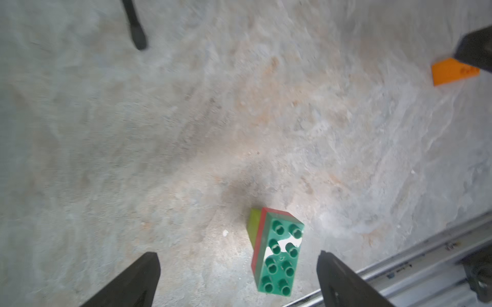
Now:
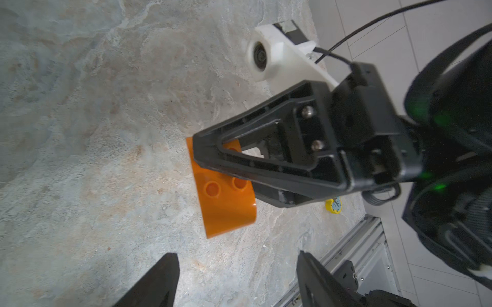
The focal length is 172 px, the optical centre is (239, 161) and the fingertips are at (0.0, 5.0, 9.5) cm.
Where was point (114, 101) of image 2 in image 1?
[249, 14]
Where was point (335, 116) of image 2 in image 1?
out of view
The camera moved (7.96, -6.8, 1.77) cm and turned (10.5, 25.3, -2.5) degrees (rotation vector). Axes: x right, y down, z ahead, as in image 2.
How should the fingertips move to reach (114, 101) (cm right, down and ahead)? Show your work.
Same point in image 1: (249, 14)
Lens distortion: small
With the camera's turn undone = (249, 14) rotated by (-10.5, -25.3, 2.5) degrees = (179, 54)
Disparity in x = 179 - 114 = 65 px
Pixels from centre = 179 - 239 = -60 px
Depth = (focal length * move right - pixels from centre * move ahead) / disparity = (172 * 7.96 - (-60) * 1.77) / 65 = (1369.12 - (-106.2)) / 65 = 1475.32 / 65 = 22.7 cm
Right of the camera ~ -16.4 cm
Down from the camera ~ -7.5 cm
From the fingertips = (right, down, depth) - fingertips = (-16.4, -7.5, 22.7) - (0.0, 5.0, 9.5) = (-16.4, -12.5, 13.2) cm
Would the fingertips close on that exact spot? no
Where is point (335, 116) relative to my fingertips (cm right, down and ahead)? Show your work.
Same point in image 1: out of view, so can't triangulate
Depth ~ 10.6 cm
Right of the camera ~ 5.9 cm
Down from the camera ~ -2.6 cm
From the fingertips = (right, down, depth) - fingertips = (5.9, -2.6, 10.6) - (0.0, 5.0, 9.5) = (5.9, -7.6, 1.1) cm
Would the fingertips close on that exact spot? no
